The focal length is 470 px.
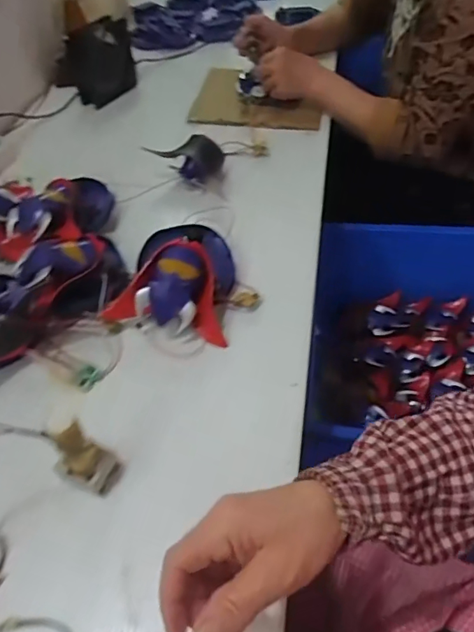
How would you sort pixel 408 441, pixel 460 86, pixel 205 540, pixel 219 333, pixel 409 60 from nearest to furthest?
pixel 205 540
pixel 408 441
pixel 219 333
pixel 460 86
pixel 409 60

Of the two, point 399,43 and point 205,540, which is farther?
point 399,43

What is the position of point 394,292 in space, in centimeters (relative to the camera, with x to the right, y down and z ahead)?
(30.5, -4.6, 92.4)

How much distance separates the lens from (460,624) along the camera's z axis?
404 mm

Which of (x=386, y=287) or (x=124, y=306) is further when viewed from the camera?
(x=386, y=287)

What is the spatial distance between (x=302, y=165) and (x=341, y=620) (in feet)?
1.956

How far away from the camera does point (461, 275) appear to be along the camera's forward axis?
2.828 ft

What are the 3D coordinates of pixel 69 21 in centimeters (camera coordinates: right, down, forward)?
(-31.9, -56.0, 88.7)

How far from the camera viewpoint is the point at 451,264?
0.843 meters

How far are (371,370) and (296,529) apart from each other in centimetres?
58.4

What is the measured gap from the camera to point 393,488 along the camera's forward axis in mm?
297

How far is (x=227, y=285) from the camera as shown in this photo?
531 mm

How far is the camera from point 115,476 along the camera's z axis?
16.19 inches

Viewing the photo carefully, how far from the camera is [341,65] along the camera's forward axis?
3.203ft

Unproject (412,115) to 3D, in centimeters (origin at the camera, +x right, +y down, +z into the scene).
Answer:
(25.8, -29.6, 69.6)

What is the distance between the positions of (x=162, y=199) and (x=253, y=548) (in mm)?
512

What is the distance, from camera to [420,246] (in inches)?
32.43

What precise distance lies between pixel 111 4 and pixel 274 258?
819mm

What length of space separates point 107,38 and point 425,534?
875 mm

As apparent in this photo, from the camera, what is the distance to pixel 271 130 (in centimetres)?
76.4

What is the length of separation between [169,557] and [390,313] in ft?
2.350

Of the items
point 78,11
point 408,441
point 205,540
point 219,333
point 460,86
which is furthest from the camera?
point 78,11
